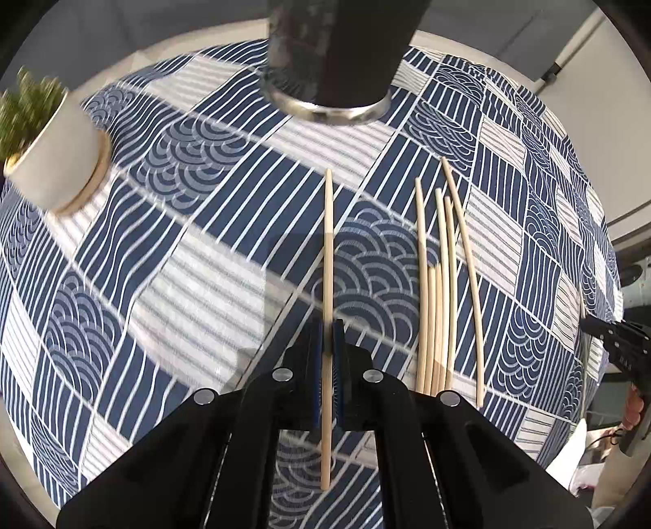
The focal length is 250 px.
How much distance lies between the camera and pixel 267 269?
0.131 m

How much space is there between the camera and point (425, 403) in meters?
0.065

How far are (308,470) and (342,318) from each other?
9.3 cm

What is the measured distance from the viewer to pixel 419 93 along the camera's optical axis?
0.200m

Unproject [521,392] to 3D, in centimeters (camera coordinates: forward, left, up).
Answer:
(14.0, -16.4, -10.6)

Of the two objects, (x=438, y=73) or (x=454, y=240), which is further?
(x=438, y=73)

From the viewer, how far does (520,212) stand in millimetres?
185

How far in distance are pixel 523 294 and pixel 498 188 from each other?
0.100 meters

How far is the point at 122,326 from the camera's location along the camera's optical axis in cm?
10.6

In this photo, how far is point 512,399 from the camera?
13.7 cm

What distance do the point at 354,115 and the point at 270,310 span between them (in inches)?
5.91

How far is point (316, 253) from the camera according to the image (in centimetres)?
13.8

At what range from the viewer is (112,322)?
10.5cm

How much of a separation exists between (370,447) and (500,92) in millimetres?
473

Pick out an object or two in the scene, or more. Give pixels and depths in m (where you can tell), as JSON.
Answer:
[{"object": "single wooden chopstick", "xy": [327, 260], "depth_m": 0.138}, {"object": "small potted plant", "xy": [49, 151]}, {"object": "black holder", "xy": [329, 56], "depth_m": 0.113}, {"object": "desk", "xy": [171, 260], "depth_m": 0.122}]

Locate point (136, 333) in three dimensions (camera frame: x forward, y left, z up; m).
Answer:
(0.108, 0.105, -0.038)

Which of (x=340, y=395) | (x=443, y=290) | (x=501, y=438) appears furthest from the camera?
(x=443, y=290)

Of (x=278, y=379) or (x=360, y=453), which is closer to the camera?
(x=278, y=379)
